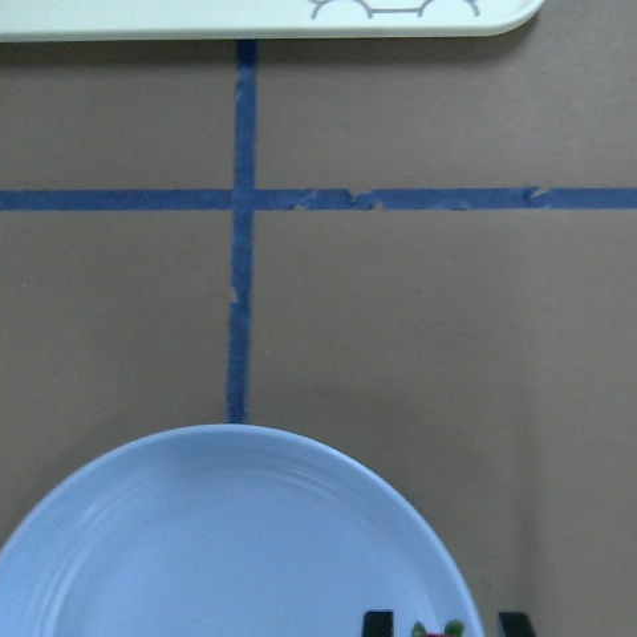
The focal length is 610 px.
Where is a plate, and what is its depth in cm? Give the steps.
Position in the image: (220, 544)
Opposite edges: (16, 530), (431, 530)
Apparent span = 431 - 16 = 415 px
Real span: about 16.2 cm
Distance = focal length * real span / apparent span = 610 * 16.2 / 415 = 23.8 cm
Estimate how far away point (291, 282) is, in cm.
27.3
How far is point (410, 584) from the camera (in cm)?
24.7
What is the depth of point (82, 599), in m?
0.253
